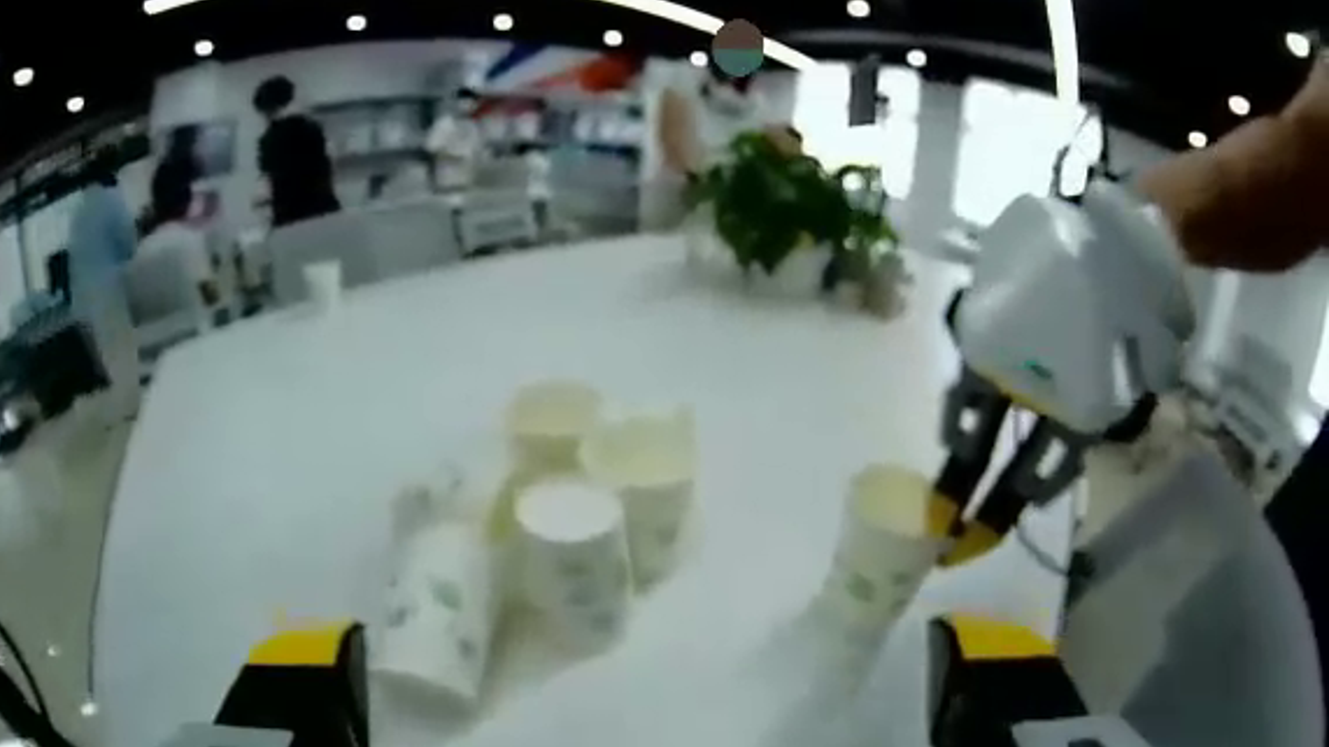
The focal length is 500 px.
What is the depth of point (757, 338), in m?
0.701
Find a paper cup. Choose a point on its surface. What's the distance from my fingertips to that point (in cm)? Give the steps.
Where the fingertips would meet: at (623, 607), depth ≈ 12.4 cm
Paper cup: at (571, 520), depth ≈ 24.3 cm
Forward = object depth − fingertip depth = 24.3 − 12.4 = 11.9 cm
Right of the fingertips ≈ -2.8 cm
Down from the fingertips ≈ 0.2 cm
Distance = √(forward² + right² + down²) = √(11.9² + (-2.8)² + 0.2²) = 12.2 cm
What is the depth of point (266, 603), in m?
0.248
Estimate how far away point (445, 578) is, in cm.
23.5
